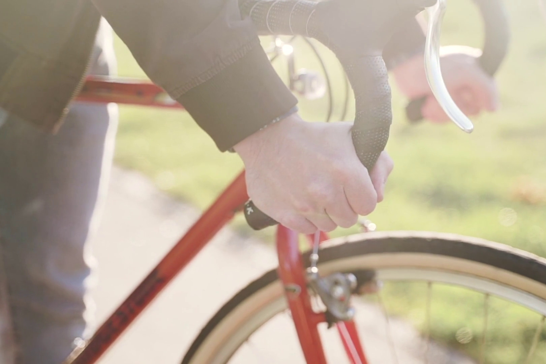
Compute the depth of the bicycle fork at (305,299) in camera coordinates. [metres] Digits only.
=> 0.791
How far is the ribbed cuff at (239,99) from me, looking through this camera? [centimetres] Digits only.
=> 64.9
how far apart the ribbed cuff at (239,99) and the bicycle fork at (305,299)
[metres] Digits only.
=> 0.218
